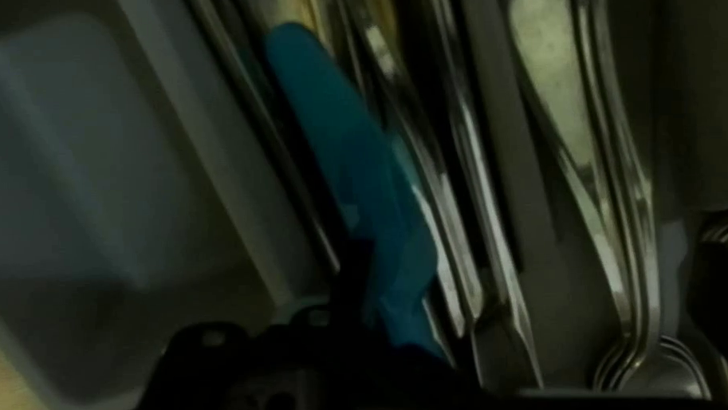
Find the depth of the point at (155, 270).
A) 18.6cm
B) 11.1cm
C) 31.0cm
A
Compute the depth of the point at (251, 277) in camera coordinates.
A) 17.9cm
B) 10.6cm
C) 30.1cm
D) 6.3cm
A
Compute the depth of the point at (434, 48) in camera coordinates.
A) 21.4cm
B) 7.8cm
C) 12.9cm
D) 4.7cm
C
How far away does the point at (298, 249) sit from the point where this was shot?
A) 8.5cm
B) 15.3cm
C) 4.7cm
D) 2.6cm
B
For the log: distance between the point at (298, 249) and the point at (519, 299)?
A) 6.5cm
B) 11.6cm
A
